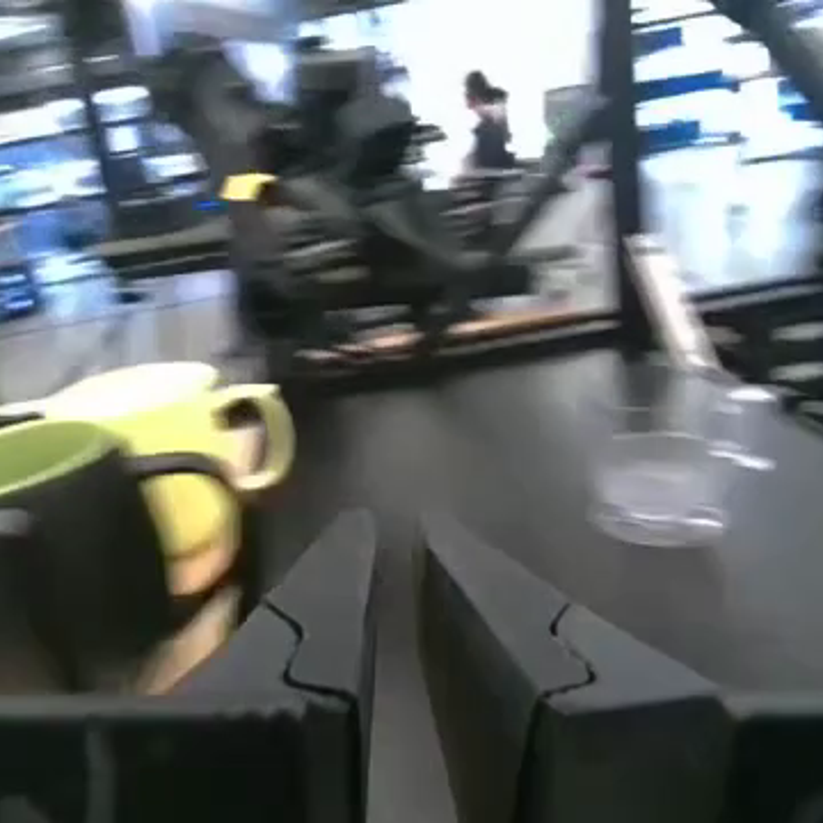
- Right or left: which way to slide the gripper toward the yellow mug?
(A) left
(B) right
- A
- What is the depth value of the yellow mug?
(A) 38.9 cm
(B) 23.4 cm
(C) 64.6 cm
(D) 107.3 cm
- A
